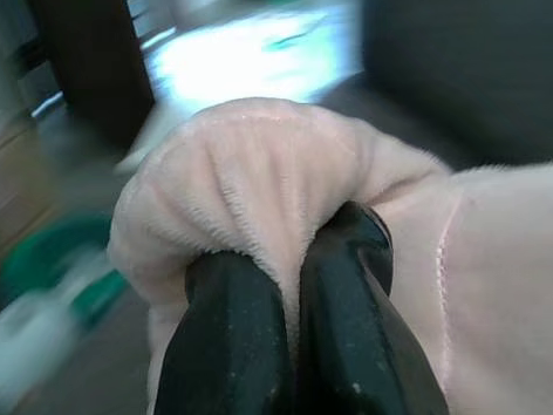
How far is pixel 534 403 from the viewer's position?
88 millimetres

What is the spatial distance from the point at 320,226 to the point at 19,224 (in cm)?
98.9

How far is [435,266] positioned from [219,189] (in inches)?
2.11

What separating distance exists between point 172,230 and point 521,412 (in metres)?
0.071

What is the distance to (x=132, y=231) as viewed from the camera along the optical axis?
85 millimetres

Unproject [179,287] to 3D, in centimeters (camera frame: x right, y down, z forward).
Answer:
(-1.9, 1.6, 9.3)

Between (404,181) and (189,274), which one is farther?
(404,181)

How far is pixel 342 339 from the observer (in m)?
0.061

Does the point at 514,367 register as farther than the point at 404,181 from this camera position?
No

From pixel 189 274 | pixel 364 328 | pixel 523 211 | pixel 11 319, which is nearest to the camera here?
pixel 364 328

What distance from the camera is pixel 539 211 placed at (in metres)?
0.104

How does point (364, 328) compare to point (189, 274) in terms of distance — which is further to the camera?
point (189, 274)

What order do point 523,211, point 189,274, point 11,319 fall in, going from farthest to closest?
point 11,319 > point 523,211 > point 189,274

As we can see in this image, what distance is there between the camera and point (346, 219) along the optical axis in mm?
87

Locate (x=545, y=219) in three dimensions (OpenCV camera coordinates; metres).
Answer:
(0.056, 0.003, 0.102)

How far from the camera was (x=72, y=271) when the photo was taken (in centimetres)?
90.8

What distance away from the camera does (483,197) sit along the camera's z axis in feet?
0.368

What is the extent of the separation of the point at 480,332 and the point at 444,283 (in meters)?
0.012

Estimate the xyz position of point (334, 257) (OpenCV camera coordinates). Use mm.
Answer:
(9, 7, 73)

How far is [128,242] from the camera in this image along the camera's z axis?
8.7cm

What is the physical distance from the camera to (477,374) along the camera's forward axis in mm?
93

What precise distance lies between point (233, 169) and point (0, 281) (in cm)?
85.2
